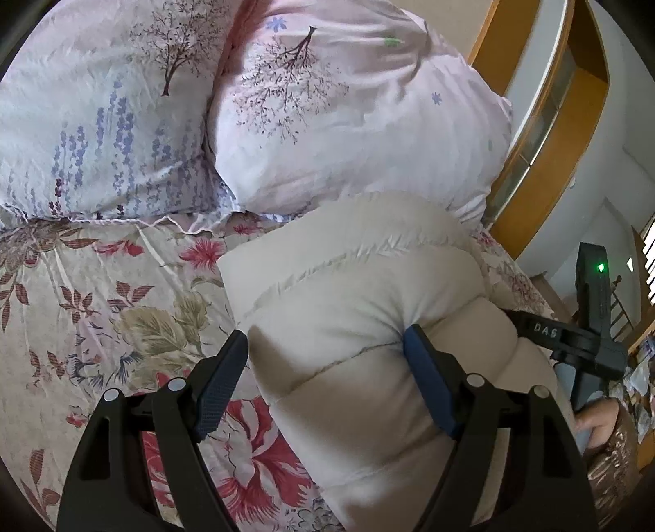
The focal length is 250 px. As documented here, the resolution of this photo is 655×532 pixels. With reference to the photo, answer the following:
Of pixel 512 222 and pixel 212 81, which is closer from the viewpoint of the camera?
pixel 212 81

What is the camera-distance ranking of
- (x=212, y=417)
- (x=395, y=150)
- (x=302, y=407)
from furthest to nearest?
1. (x=395, y=150)
2. (x=302, y=407)
3. (x=212, y=417)

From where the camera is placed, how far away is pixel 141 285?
0.17 metres

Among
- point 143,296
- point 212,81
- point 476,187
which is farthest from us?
point 476,187

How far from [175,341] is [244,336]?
8.1 cm

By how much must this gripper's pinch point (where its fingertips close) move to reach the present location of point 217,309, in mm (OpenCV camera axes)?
(-84, 0, 52)

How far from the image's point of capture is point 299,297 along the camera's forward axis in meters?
0.12

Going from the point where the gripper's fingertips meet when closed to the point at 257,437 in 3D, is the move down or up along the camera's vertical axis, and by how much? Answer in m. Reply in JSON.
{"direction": "down", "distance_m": 0.072}

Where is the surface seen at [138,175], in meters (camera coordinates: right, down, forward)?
(-0.180, -0.086, 0.181)

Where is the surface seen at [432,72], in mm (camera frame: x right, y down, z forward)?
(147, -267, 250)

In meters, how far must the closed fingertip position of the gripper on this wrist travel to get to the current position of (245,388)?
0.07

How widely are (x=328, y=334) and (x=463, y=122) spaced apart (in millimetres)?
344

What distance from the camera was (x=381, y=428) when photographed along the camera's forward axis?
0.282 ft

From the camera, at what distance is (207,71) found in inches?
6.87

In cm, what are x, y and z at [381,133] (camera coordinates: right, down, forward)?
(6.1, -14.7, 25.0)

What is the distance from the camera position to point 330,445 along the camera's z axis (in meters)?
0.09

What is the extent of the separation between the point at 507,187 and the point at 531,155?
0.28 metres

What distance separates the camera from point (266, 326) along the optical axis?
0.12 meters

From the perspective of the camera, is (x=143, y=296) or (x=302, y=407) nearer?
(x=302, y=407)

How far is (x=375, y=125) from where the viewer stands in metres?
0.24

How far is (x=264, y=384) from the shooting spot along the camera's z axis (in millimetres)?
117

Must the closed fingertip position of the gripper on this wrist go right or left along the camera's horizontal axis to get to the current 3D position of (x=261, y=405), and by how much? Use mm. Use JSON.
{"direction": "left", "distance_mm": 42}

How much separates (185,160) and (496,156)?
47.1cm

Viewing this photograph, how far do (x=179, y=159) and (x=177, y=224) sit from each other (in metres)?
0.07

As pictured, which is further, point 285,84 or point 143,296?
point 285,84

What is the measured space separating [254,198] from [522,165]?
1612 millimetres

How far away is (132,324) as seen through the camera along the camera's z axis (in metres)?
0.14
